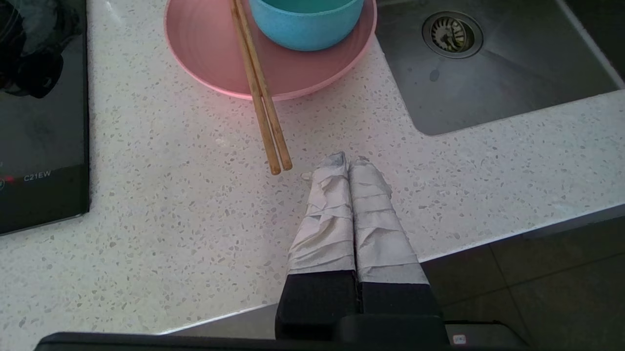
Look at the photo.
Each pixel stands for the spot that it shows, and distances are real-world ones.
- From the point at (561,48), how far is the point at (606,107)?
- About 73 mm
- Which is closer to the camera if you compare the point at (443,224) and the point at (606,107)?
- The point at (443,224)
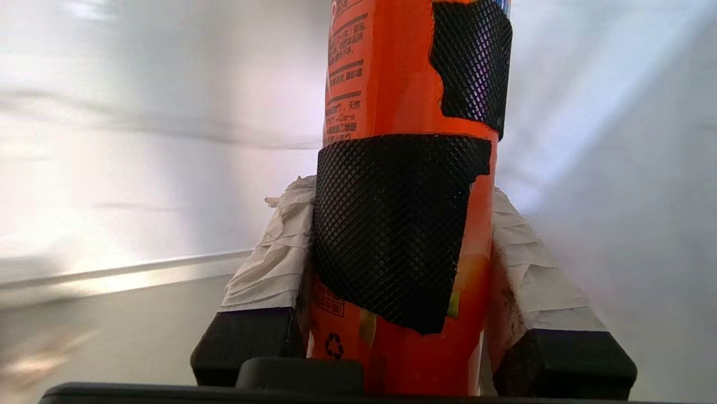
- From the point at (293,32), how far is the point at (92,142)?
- About 229 mm
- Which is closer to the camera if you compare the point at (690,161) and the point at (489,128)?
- The point at (489,128)
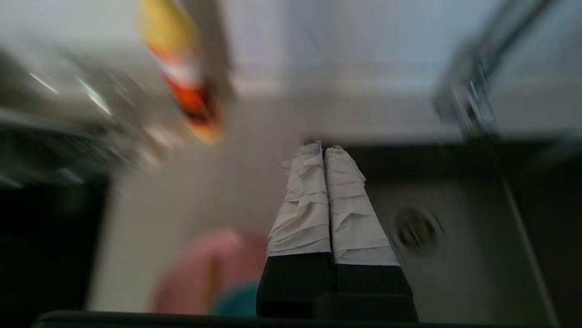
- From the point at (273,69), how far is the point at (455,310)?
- About 586 mm
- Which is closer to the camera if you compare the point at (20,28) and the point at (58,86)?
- The point at (20,28)
